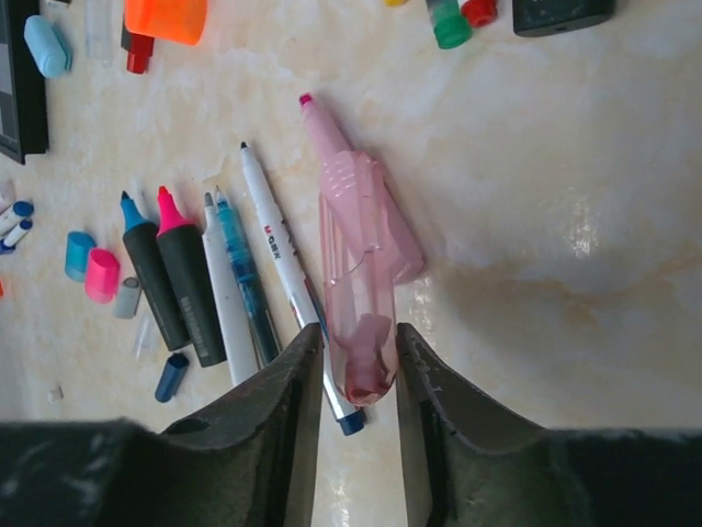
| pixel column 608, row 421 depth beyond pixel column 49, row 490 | 9.4 cm. |
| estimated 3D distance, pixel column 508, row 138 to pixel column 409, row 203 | 4.0 cm. |
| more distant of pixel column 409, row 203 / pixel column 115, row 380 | Pixel column 115, row 380. |
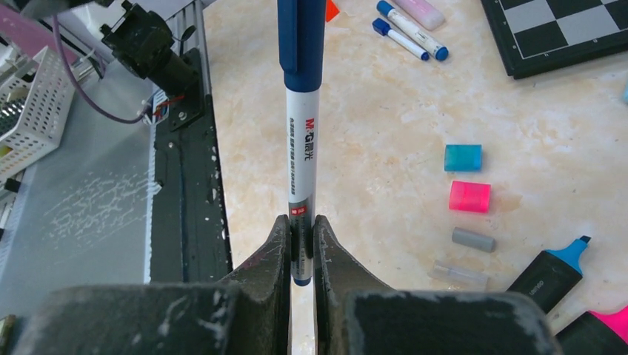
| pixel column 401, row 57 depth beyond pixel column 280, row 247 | 29.0 cm. |
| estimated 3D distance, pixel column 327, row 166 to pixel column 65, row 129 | 69.7 cm. |
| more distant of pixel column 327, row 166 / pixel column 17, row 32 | Pixel column 17, row 32. |
